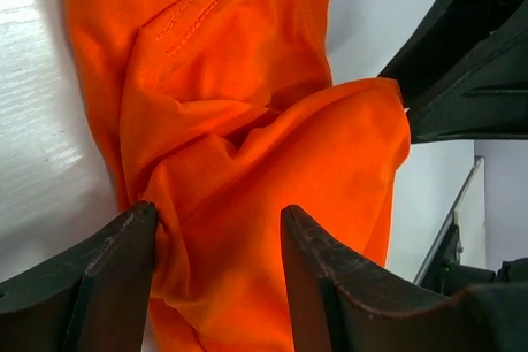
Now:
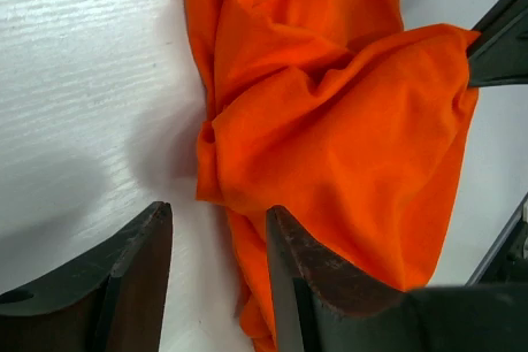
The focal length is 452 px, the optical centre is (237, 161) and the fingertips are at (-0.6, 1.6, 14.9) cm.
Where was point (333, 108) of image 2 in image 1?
[261, 177]
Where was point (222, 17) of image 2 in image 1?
[125, 98]
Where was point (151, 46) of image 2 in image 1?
[40, 139]
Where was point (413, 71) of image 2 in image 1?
[346, 130]
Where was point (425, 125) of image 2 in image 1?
[363, 184]
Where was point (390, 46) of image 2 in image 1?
[318, 105]
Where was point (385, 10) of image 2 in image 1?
[310, 57]
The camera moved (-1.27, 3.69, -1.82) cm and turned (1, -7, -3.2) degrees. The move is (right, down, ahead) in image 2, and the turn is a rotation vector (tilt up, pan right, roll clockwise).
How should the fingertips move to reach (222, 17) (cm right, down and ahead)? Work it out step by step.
Same point in image 1: (125, 98)
Lens distortion: small
With the camera's turn undone = (125, 98) rotated by (-1, 7, 3.2) degrees = (186, 103)
Shift in y = 103 − 17 = 86 px
Pixels from centre = 103 − 161 = -58 px
Depth = (focal length × move down − pixels from centre × move ahead) / shift = (452 × 3.69 − (-58) × (-1.82)) / 86 = (1667.88 − 105.56) / 86 = 1562.32 / 86 = 18.2 cm
Right of the camera = (x − centre x) × depth / focal length = (222 − 237) × 18.2 / 452 = -0.6 cm
Down from the camera = (y − centre y) × depth / focal length = (17 − 161) × 18.2 / 452 = -5.8 cm
From the fingertips = (right, down, depth) − fingertips = (-0.6, -5.8, 18.2) − (-0.6, 1.6, 14.9) = (0.0, -7.4, 3.3) cm
Between the fingers? no
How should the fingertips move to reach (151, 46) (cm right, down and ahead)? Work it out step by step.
Same point in image 1: (40, 139)
Lens distortion: small
With the camera's turn undone = (40, 139) rotated by (-1, 7, 3.2) degrees = (104, 139)
Shift in y = 139 − 46 = 93 px
Pixels from centre = 139 − 161 = -22 px
Depth = (focal length × move down − pixels from centre × move ahead) / shift = (452 × 3.69 − (-22) × (-1.82)) / 93 = (1667.88 − 40.04) / 93 = 1627.84 / 93 = 17.5 cm
Right of the camera = (x − centre x) × depth / focal length = (151 − 237) × 17.5 / 452 = -3.3 cm
Down from the camera = (y − centre y) × depth / focal length = (46 − 161) × 17.5 / 452 = -4.5 cm
From the fingertips = (right, down, depth) − fingertips = (-3.3, -4.5, 17.5) − (-0.6, 1.6, 14.9) = (-2.7, -6.1, 2.6) cm
Between the fingers? no
